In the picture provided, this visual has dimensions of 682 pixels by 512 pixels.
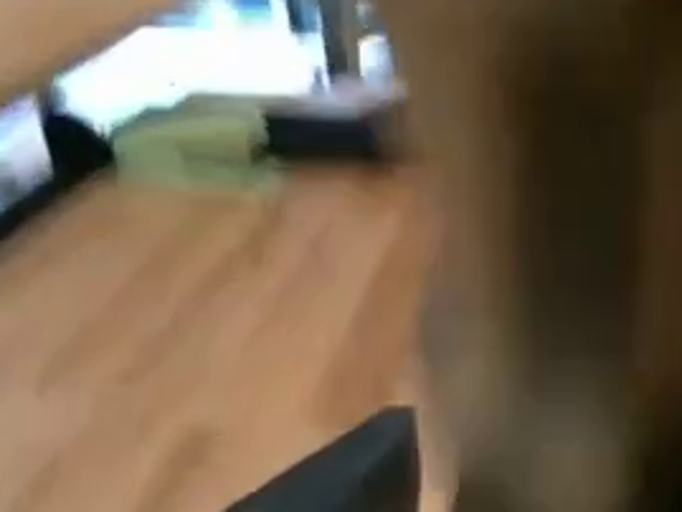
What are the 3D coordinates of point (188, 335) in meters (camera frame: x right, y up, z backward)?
(-0.079, -0.043, -0.463)

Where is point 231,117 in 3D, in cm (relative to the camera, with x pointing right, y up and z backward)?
(-7.2, 9.6, -60.7)

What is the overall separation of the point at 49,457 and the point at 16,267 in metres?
0.192

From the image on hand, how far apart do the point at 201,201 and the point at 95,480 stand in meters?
0.276

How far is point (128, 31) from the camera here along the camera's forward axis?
797 mm

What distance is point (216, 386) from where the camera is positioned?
42.2 cm

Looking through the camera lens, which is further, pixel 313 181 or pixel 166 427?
pixel 313 181

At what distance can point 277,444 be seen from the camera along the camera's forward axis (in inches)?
14.92

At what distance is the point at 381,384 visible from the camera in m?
0.410

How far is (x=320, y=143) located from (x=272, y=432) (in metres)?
0.318

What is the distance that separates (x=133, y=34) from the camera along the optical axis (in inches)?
31.69

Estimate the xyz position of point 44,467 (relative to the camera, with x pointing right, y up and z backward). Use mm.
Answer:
(-126, -93, -382)

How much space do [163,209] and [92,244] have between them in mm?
61

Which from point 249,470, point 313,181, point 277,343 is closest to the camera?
point 249,470

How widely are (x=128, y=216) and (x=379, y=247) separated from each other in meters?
0.182

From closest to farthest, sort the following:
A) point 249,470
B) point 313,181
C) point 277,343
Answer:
point 249,470, point 277,343, point 313,181

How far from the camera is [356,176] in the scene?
63.3 cm

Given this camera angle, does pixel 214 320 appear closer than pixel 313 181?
Yes

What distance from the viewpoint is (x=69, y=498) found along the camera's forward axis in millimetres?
364

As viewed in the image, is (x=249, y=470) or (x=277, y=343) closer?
(x=249, y=470)

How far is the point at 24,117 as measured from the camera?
667 millimetres

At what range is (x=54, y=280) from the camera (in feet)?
1.736

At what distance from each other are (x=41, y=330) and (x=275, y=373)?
0.457 feet
